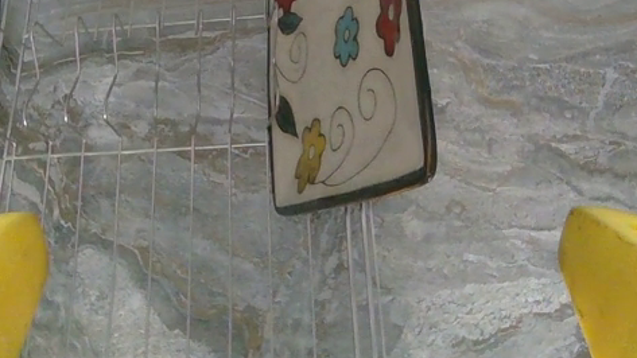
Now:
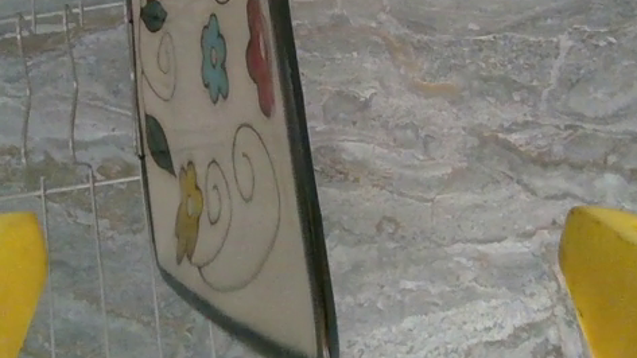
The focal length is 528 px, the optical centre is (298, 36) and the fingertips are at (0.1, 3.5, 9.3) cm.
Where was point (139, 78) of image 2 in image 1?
[271, 70]
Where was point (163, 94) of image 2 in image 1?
[293, 78]
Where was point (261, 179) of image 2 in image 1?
[382, 101]
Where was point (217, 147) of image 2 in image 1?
[343, 95]
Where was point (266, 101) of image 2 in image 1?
[391, 47]
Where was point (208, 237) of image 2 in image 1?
[331, 160]
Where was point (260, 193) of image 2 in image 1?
[380, 110]
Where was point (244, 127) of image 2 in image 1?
[371, 71]
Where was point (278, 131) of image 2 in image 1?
[400, 56]
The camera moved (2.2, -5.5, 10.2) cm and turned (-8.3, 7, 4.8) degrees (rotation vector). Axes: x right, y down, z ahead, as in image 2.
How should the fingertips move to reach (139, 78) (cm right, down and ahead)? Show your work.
Same point in image 1: (271, 70)
Lens distortion: small
Without the rotation = (271, 70) rotated by (8.3, -7, -4.8) degrees = (205, -2)
Parallax in y = -2 - 78 = -80 px
Pixels from centre = -2 - 36 = -38 px
Depth = (focal length * move down - pixels from centre * move ahead) / parallax = (528 * (-5.5) - (-38) * 10.2) / (-80) = (-2904 - (-387.6)) / (-80) = -2516.4 / (-80) = 31.5 cm
Right of the camera = (x - centre x) * depth / focal length = (139 - 298) * 31.5 / 528 = -9.5 cm
Down from the camera = (y - centre y) * depth / focal length = (78 - 36) * 31.5 / 528 = 2.5 cm
From the fingertips = (right, down, depth) - fingertips = (-9.5, 2.5, 31.5) - (0.1, 3.5, 9.3) = (-9.6, -1.0, 22.2) cm
Between the fingers? no
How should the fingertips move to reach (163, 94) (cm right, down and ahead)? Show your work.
Same point in image 1: (293, 78)
Lens distortion: small
Without the rotation = (293, 78) rotated by (8.3, -7, -4.8) degrees = (228, 4)
Parallax in y = 4 - 94 = -90 px
Pixels from centre = 4 - 36 = -32 px
Depth = (focal length * move down - pixels from centre * move ahead) / parallax = (528 * (-5.5) - (-32) * 10.2) / (-90) = (-2904 - (-326.4)) / (-90) = -2577.6 / (-90) = 28.6 cm
Right of the camera = (x - centre x) * depth / focal length = (163 - 298) * 28.6 / 528 = -7.3 cm
Down from the camera = (y - centre y) * depth / focal length = (94 - 36) * 28.6 / 528 = 3.1 cm
From the fingertips = (right, down, depth) - fingertips = (-7.3, 3.1, 28.6) - (0.1, 3.5, 9.3) = (-7.4, -0.4, 19.3) cm
Between the fingers? no
